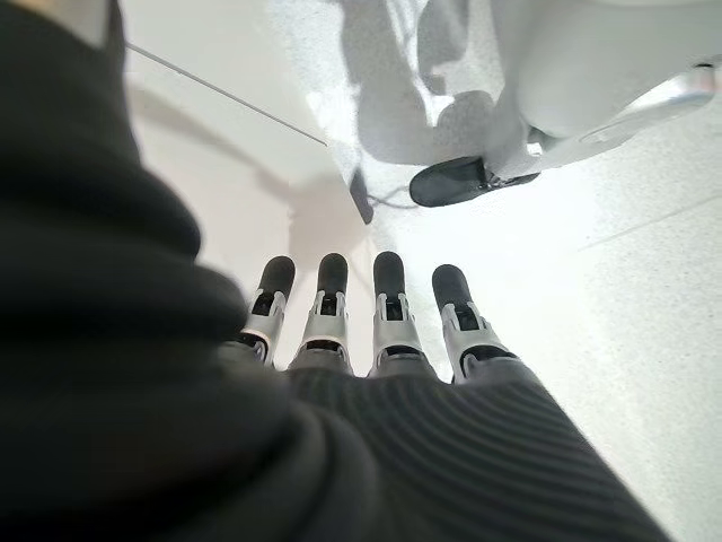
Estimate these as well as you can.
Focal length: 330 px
Operator: Point [713, 199]: more than 21 centimeters from the lens or not?
Robot: Yes
Operator: How far away from the viewer does point [505, 204] sit?
Robot: 48.5 centimeters
Operator: please estimate depth for point [711, 133]
Robot: 39.9 centimeters
Operator: how far is it point [483, 38] to point [505, 204]
Robot: 23.1 centimeters
Operator: Point [483, 38] is how far from the camera?
Robot: 46.3 centimeters
Operator: the depth at point [646, 479]?
Robot: 49.2 centimeters
